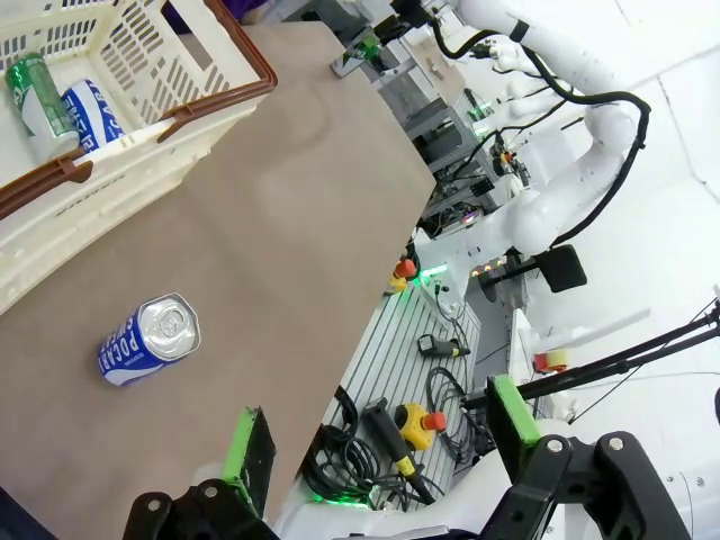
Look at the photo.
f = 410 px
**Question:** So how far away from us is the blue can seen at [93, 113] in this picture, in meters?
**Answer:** 0.335 m

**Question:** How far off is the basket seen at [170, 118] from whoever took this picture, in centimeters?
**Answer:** 25.3 cm

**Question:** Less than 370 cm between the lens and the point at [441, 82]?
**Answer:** Yes

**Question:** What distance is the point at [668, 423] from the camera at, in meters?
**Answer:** 1.850 m

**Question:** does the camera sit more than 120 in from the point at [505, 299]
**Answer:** Yes

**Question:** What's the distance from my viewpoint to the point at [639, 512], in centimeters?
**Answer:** 6.5 cm

